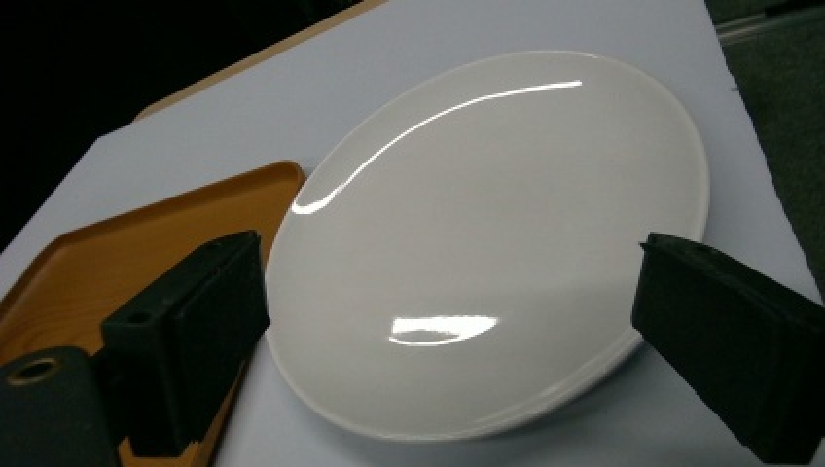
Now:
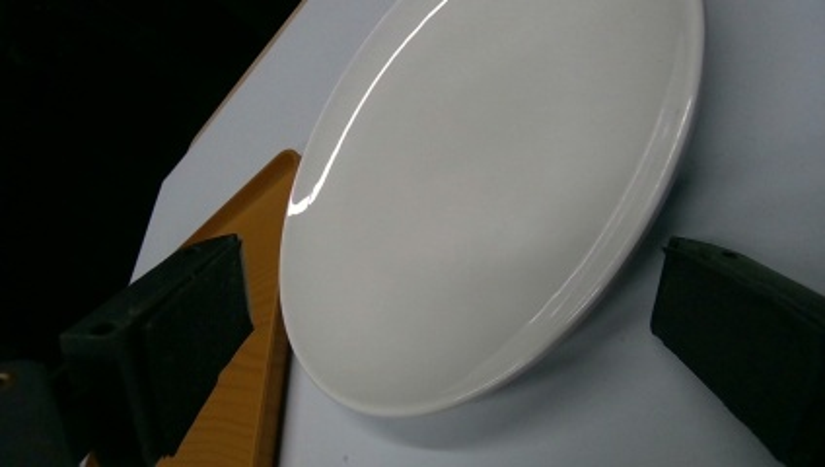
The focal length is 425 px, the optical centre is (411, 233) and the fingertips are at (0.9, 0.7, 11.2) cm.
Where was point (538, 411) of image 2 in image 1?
[518, 460]
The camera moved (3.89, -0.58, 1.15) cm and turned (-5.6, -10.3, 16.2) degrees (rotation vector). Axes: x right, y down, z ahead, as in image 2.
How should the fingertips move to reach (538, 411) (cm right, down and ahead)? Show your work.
In image 1: (518, 460)
Lens distortion: small
Without the rotation = (518, 460) rotated by (5.6, 10.3, -16.2) degrees = (653, 374)
Disparity in x = 653 - 538 = 115 px
Pixels from centre = 653 - 411 = 242 px
Depth = (focal length · move right - pixels from centre · move ahead) / disparity = (425 · 3.89 - 242 · 1.15) / 115 = (1653.25 - 278.3) / 115 = 1374.95 / 115 = 12.0 cm
Right of the camera = (x - centre x) · depth / focal length = (538 - 411) · 12.0 / 425 = 3.6 cm
Down from the camera = (y - centre y) · depth / focal length = (411 - 233) · 12.0 / 425 = 5.0 cm
From the fingertips = (right, down, depth) - fingertips = (3.6, 5.0, 12.0) - (0.9, 0.7, 11.2) = (2.7, 4.3, 0.8) cm
Between the fingers? no
